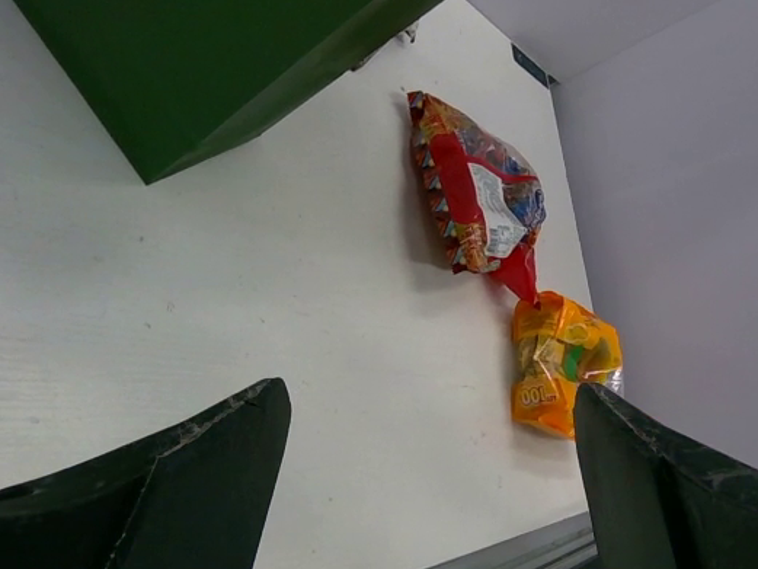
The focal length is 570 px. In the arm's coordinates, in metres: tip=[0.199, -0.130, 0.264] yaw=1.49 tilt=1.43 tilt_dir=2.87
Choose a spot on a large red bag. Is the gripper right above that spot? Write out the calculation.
Large red bag: at (475, 208)
Where the gripper would land: (55, 492)
Error right in the picture: about 0.249 m
Error up in the picture: about 0.287 m
Picture right, in the arm's axes = (cos(yaw), sin(yaw)) = (cos(1.49), sin(1.49)) = (0.081, 0.997)
Picture up, in the arm's axes = (-sin(yaw), cos(yaw)) = (-0.997, 0.081)
Move = error right * picture right + error up * picture up = 0.249 * (0.081, 0.997) + 0.287 * (-0.997, 0.081) = (-0.266, 0.272) m
New position = tip + move = (0.199, -0.130) + (-0.266, 0.272) = (-0.067, 0.142) m
Distance to move = sqrt((-0.266)^2 + 0.272^2) = 0.380 m
Lined up (within 0.02 m)? 0.380 >= 0.02, so no
